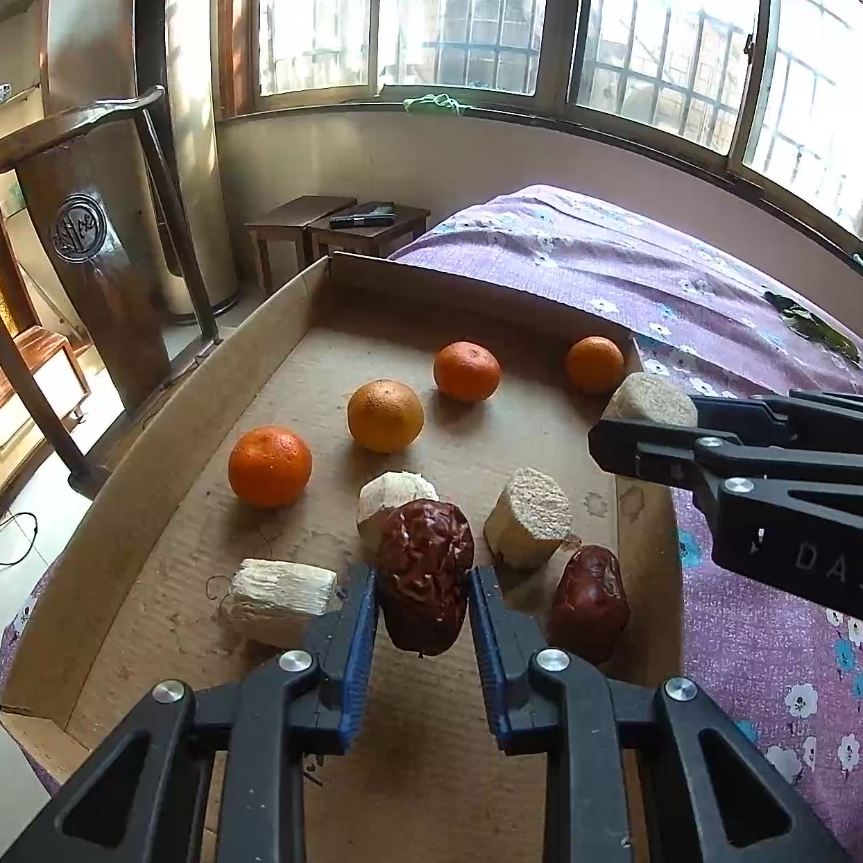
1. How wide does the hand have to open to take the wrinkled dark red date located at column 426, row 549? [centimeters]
2.5 centimeters
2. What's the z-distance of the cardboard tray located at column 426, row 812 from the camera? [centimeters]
10.4 centimeters
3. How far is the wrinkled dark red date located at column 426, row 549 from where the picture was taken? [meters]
0.114 meters
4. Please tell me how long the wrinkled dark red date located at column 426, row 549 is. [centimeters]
4.3 centimeters
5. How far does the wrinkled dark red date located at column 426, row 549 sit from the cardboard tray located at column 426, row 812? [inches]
3.5 inches
